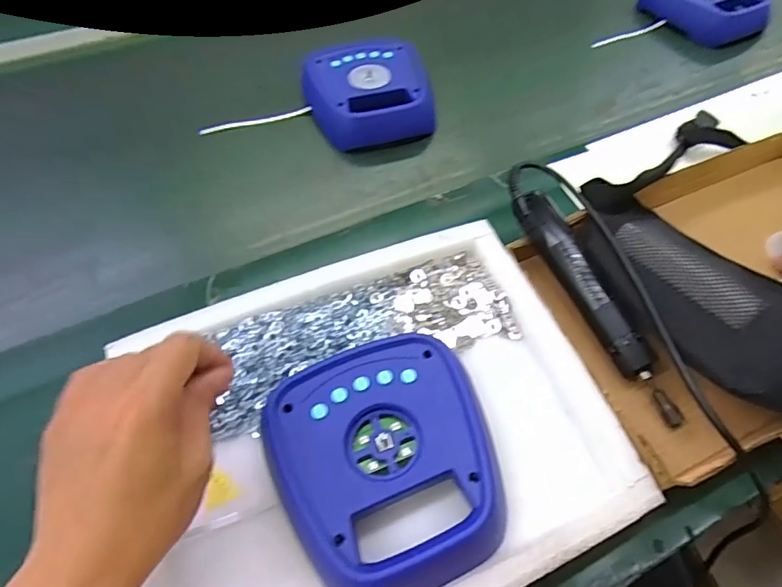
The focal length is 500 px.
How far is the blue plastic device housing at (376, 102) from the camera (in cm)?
65.7
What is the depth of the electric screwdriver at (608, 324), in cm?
46.0
